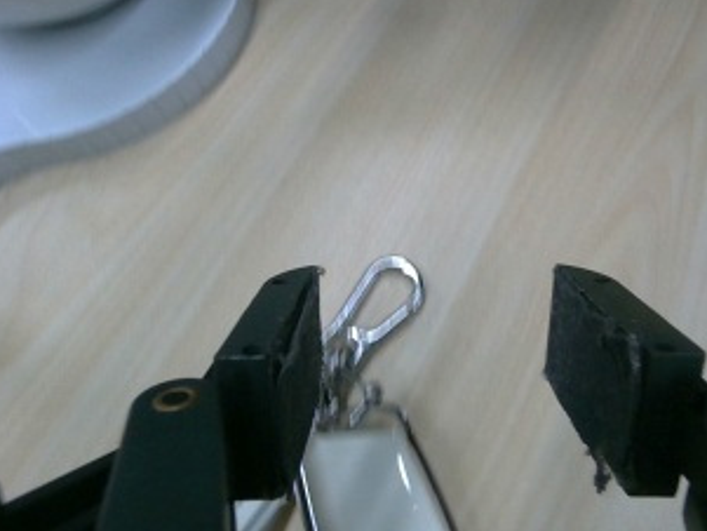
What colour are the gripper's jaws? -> The gripper's jaws are black.
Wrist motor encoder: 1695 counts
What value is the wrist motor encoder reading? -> The wrist motor encoder reads 1695 counts.
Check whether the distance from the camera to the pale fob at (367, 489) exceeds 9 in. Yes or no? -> no
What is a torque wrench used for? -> A torque wrench is used to tighten a nut or bolt to a set torque.
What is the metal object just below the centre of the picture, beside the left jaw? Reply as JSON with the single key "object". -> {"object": "clip"}
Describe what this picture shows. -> A robot gripper's two open jaws are over a light wood-grain surface, with a metal clip attached to a pale, shiny object between them and part of a rounded grey object in the upper left corner.
